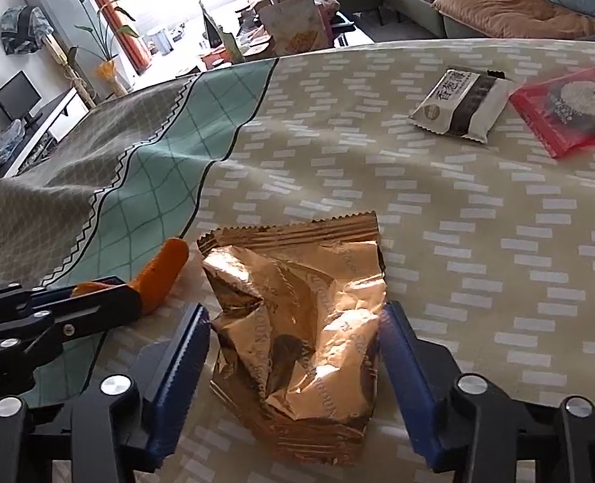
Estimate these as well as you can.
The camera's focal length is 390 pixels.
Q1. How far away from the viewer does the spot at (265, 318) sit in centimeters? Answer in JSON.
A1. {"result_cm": 11.9}

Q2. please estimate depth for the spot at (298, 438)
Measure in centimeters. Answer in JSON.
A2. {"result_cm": 10.5}

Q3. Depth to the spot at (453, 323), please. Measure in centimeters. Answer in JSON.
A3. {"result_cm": 13.1}

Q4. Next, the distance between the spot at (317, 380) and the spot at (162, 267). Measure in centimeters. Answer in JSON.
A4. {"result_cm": 10.5}

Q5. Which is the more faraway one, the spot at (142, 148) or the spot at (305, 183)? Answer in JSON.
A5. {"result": "spot at (142, 148)"}

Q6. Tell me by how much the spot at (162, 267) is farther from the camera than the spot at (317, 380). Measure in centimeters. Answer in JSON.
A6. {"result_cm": 7.2}

